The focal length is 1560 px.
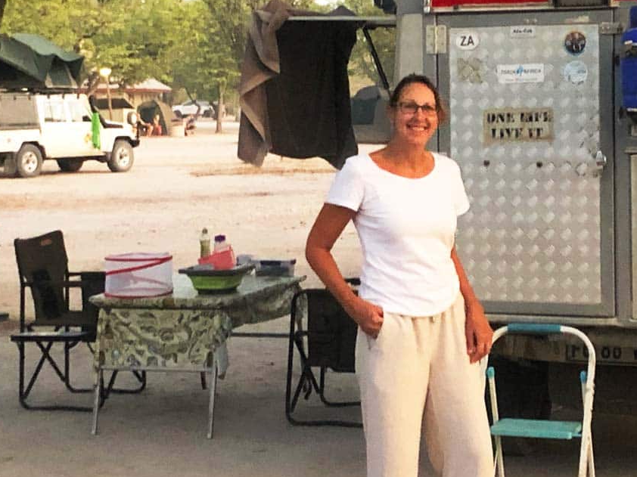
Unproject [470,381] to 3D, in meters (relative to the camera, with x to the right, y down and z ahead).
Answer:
(0.51, 0.48, 5.24)

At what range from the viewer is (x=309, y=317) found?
854 cm

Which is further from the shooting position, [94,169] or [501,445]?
[94,169]

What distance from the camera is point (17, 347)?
37.7ft

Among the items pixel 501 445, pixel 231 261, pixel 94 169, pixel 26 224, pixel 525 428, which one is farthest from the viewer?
pixel 94 169

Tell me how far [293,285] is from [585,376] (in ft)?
11.7

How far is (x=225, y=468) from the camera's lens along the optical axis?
7708 millimetres

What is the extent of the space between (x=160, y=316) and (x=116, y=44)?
234ft

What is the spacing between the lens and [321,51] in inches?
373

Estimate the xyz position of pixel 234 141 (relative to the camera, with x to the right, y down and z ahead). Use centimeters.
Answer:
(-307, -354, 5705)

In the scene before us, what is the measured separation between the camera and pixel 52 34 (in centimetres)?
6737

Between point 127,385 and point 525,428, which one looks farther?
point 127,385

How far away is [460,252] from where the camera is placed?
6.90 metres

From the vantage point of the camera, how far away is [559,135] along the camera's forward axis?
6.72m

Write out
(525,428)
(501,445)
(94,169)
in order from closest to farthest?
(525,428), (501,445), (94,169)

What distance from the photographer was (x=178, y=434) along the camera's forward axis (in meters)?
8.56

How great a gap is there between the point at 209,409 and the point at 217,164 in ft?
101

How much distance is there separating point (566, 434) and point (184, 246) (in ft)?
41.6

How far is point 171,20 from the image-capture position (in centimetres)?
7903

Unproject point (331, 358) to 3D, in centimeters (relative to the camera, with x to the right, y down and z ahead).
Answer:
(7, 65, 853)

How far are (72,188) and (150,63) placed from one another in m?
49.2

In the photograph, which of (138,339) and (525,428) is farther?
(138,339)

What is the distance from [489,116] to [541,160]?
307mm
